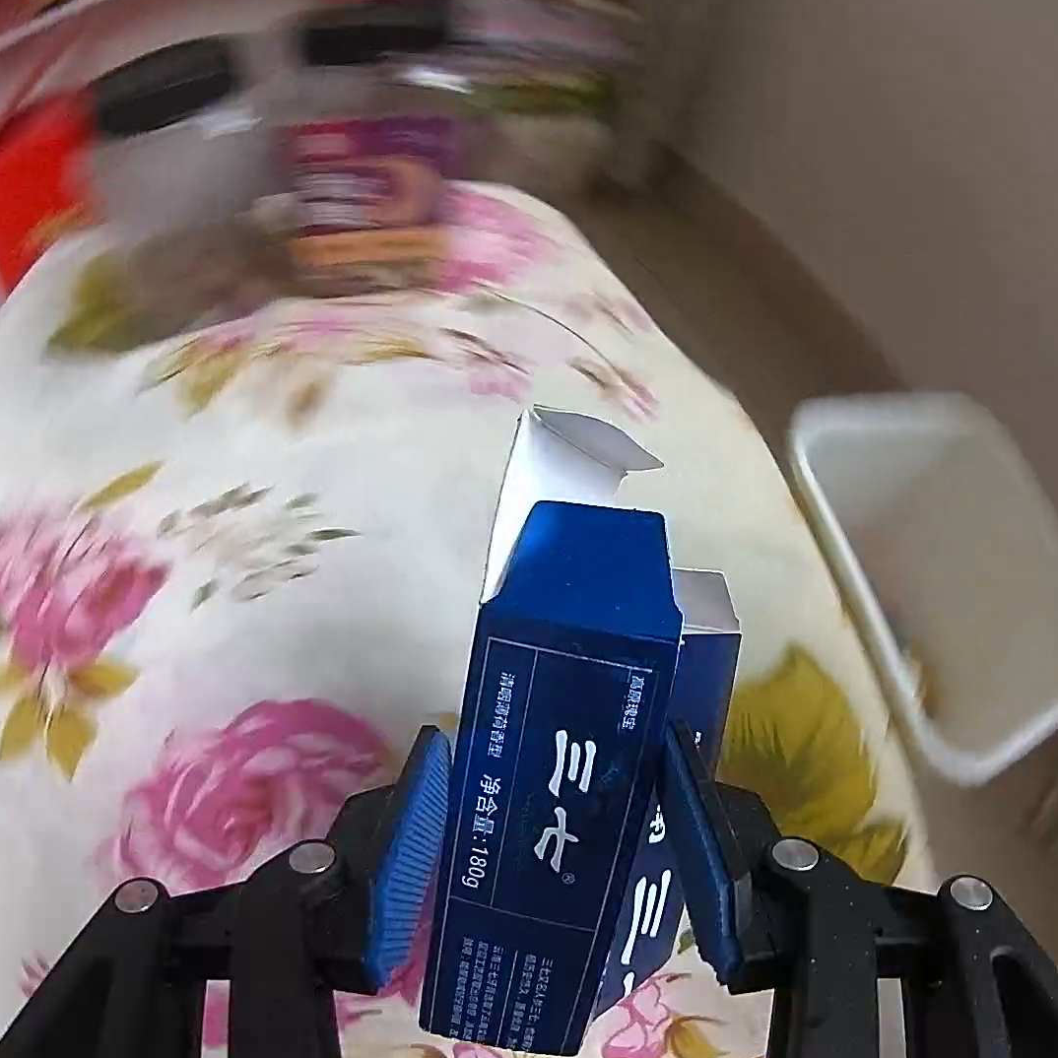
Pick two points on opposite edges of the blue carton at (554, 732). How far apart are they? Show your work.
Actual span ≈ 3.7 cm
Edges: (461, 718), (659, 748)
Span in pixels = sqrt((659 - 461)^2 + (748 - 718)^2) = 200 px
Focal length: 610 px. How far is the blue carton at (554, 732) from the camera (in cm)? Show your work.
Distance from the camera = focal length * actual span / span in pixels = 610 * 3.7 / 200 = 11.3 cm
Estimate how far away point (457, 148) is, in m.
0.242
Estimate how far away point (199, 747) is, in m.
0.204
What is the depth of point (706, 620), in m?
0.134
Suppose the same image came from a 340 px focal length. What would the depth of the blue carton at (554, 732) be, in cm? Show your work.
Distance from the camera = focal length * actual span / span in pixels = 340 * 3.7 / 200 = 6.3 cm
